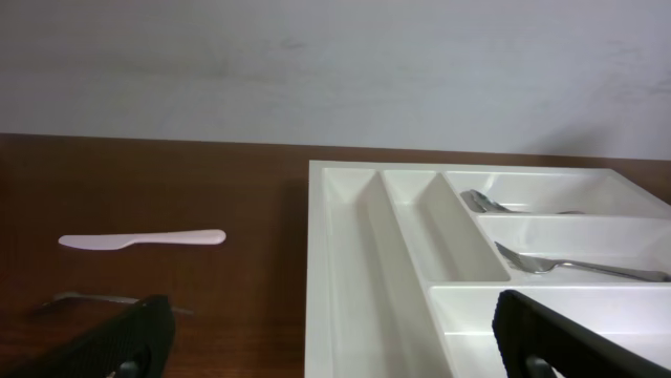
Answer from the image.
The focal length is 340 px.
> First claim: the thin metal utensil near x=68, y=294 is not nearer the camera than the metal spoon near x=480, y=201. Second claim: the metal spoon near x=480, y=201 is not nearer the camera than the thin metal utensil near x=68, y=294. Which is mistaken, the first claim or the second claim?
the first claim
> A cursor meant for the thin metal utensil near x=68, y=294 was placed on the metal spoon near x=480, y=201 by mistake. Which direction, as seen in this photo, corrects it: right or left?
left
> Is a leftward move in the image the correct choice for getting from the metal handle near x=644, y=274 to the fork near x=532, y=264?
yes
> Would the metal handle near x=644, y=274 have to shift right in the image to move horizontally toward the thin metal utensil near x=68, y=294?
no
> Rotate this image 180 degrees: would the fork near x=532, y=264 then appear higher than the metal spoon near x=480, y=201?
yes
